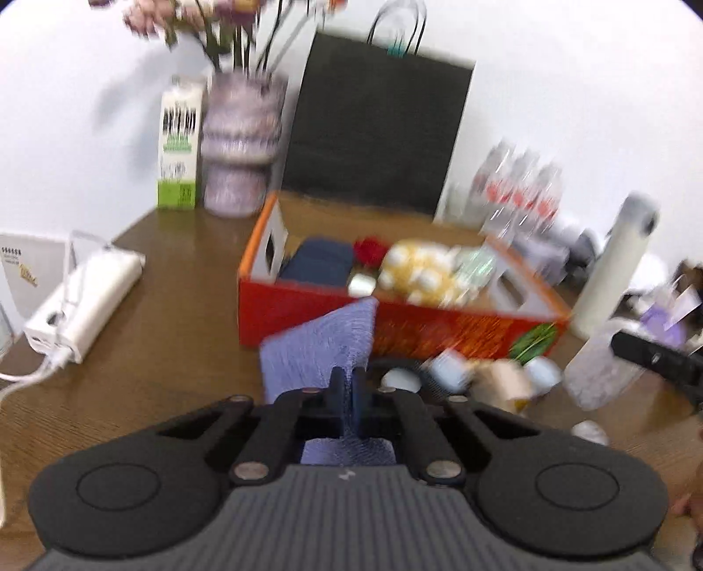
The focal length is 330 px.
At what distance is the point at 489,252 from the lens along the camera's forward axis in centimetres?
45.5

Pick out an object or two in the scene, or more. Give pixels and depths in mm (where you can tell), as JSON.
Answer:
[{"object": "white power strip", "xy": [84, 299], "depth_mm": 226}, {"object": "yellow-and-white plush toy", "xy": [421, 272], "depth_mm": 347}, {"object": "green-and-white carton", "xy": [178, 145], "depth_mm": 444}, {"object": "flower vase", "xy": [242, 145], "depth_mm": 436}, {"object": "black paper bag", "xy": [378, 132], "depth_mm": 451}, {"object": "orange-red cardboard box", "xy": [307, 316]}]

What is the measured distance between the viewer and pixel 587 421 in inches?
10.41

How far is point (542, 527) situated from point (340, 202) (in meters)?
0.504

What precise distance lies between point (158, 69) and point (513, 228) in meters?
0.775

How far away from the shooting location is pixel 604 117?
0.490m

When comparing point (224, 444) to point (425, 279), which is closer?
point (224, 444)

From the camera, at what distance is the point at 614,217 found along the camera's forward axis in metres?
0.627

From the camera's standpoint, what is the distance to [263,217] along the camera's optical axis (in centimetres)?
33.5

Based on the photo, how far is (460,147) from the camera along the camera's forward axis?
55.7 cm

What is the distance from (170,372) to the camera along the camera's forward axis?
229mm

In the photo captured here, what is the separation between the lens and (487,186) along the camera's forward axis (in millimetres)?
557

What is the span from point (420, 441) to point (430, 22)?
638 millimetres

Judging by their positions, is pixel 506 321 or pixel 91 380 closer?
pixel 91 380

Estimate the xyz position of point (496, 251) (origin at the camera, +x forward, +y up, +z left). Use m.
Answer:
(0.443, 0.063, -0.212)

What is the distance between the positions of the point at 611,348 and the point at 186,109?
0.602 metres

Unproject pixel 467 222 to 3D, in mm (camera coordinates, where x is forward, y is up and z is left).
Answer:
(564, 134, -214)

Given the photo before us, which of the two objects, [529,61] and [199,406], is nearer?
[199,406]
